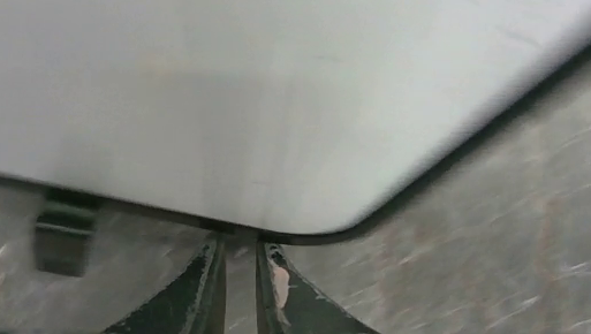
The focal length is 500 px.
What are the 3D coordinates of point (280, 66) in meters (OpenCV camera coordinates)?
(-0.004, -0.027, 0.135)

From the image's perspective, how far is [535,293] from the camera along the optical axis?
0.583 feet

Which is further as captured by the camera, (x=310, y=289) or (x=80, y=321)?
(x=80, y=321)

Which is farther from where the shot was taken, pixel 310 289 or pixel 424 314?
pixel 424 314

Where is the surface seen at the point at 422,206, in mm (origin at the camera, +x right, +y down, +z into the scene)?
(39, 12, 159)

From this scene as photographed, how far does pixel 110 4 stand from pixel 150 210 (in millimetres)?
58

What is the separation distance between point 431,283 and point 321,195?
0.167ft

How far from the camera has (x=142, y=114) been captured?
0.133 metres

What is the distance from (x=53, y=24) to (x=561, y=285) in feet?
0.589

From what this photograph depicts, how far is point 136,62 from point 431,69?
0.081 m

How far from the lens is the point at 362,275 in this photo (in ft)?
0.534

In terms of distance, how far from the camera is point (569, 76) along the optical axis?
0.507 feet

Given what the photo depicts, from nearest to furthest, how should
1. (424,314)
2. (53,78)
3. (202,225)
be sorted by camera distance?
1. (53,78)
2. (202,225)
3. (424,314)

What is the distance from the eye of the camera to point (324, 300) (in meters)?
0.095

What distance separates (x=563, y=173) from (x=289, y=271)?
0.104 metres

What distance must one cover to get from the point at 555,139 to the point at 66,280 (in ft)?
0.511

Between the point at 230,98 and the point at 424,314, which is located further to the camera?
the point at 424,314

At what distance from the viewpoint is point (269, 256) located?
0.119 m

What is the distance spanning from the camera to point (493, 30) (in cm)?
14.3

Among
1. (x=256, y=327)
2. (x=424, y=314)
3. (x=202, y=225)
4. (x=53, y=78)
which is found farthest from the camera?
(x=424, y=314)

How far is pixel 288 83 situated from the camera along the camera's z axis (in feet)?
0.451

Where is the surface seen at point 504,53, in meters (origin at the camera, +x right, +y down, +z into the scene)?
(0.058, -0.032, 0.147)

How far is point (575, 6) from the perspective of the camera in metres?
0.146
